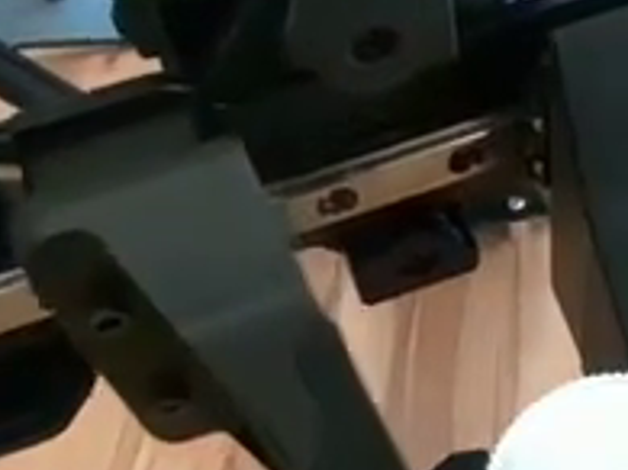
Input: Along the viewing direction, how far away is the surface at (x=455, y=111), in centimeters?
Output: approx. 15.0 centimeters
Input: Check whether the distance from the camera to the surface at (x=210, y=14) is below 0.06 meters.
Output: no
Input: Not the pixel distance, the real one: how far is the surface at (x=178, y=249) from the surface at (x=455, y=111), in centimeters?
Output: approx. 4.5 centimeters
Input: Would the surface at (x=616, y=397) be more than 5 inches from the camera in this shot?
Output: no
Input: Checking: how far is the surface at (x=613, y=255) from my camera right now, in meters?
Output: approx. 0.129 meters
